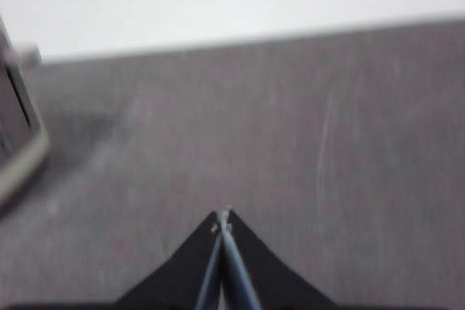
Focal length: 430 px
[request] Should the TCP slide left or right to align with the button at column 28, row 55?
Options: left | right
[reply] left
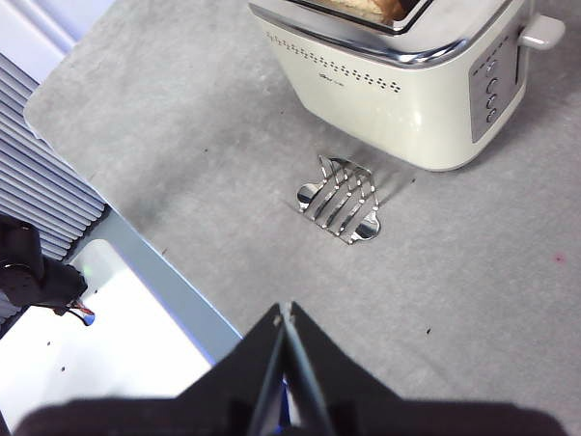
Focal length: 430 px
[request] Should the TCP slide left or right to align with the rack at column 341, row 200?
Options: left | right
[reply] right
